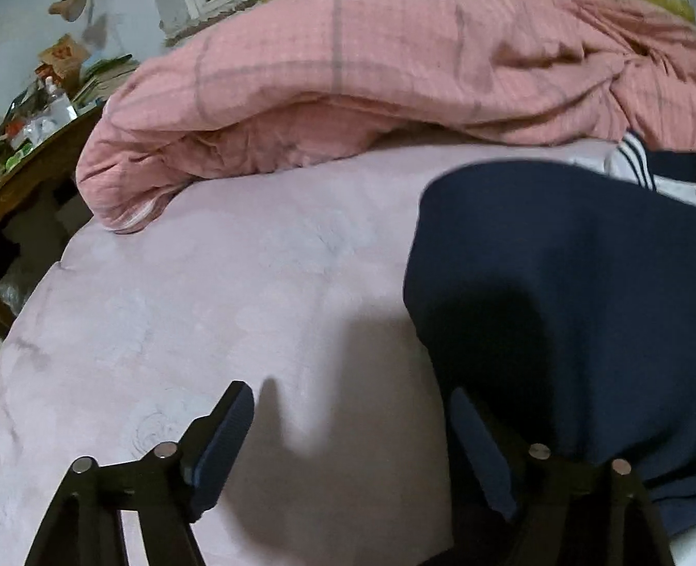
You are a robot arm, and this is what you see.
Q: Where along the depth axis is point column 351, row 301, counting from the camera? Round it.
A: Around 17 cm.
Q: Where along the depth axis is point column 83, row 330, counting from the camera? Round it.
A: Around 20 cm.
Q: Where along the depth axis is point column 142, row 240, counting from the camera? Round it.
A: Around 28 cm.
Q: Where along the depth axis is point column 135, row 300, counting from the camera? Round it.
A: Around 21 cm.
